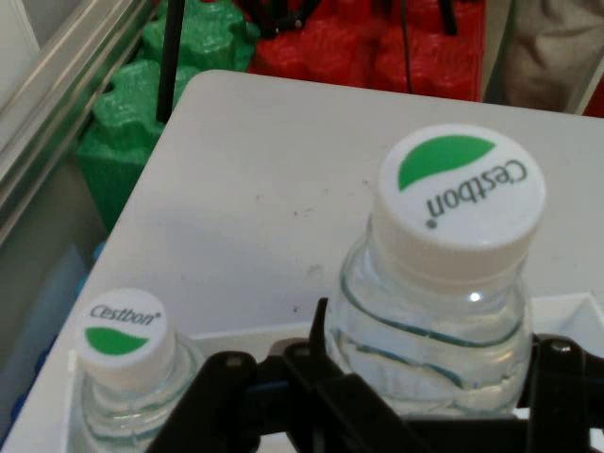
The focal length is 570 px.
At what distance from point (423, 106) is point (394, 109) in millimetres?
30

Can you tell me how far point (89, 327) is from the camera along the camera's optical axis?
18.9 centimetres

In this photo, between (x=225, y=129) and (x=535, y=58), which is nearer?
(x=225, y=129)

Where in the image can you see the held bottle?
(444, 284)

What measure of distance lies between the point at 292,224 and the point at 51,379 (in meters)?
0.207

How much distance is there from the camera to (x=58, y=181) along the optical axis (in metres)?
0.752

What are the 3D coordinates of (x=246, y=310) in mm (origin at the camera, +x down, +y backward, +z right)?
(62, -416, -41)

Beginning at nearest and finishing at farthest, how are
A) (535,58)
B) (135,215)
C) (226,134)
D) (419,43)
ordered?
1. (135,215)
2. (226,134)
3. (419,43)
4. (535,58)

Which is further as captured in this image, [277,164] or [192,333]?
[277,164]

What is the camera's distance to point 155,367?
194 millimetres

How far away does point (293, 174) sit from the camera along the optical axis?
50.3cm

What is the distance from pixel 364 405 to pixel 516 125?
0.496 metres

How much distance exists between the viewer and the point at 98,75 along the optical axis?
2.151 feet

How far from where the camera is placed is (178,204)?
0.481 metres

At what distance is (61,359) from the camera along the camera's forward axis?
38.7cm

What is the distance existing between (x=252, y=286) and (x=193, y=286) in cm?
4.4

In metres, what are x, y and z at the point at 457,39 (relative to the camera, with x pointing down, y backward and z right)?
(-0.232, -0.713, 0.192)

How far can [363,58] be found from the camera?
0.726 metres
